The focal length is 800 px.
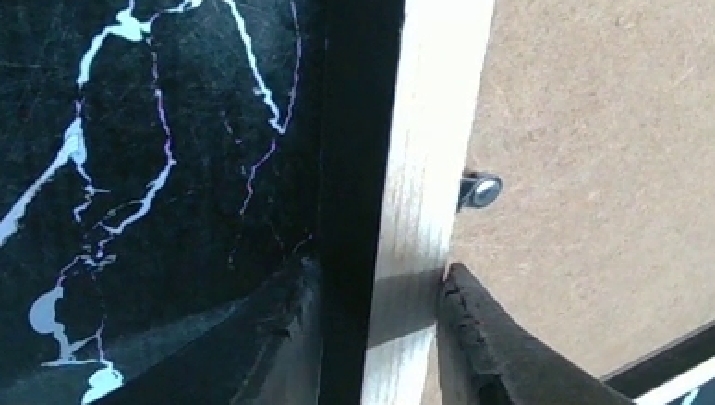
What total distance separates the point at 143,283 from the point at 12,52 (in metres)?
0.05

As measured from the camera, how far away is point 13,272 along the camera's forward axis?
122 mm

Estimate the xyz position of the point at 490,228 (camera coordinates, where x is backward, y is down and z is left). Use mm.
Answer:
(-157, 5, -26)

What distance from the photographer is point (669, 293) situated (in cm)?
22.2

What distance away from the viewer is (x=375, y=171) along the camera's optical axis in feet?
0.40

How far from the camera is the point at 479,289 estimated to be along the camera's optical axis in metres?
0.12

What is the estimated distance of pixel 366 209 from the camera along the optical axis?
5.08 inches

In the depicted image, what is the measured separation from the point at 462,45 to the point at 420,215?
0.101 feet

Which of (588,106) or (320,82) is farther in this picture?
(588,106)

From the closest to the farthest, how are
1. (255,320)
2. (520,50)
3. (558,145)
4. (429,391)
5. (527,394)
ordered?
(527,394) < (255,320) < (520,50) < (558,145) < (429,391)

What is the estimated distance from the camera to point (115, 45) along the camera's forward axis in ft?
0.35

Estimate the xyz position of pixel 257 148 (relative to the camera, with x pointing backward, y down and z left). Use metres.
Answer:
(-0.129, -0.009, 0.016)

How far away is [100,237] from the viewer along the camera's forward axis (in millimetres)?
125

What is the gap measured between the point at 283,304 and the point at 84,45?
1.75 inches

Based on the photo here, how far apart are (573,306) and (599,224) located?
1.14 inches

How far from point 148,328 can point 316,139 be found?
45mm

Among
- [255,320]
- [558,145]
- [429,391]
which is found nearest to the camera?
[255,320]

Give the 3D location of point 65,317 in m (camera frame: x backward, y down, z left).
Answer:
(-0.132, 0.019, 0.047)

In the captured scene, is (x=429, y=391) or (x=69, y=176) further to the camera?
(x=429, y=391)

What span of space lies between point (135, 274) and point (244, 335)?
0.04 m

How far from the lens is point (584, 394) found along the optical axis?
0.275 feet

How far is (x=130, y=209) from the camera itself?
0.12 metres

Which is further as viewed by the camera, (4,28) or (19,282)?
(19,282)
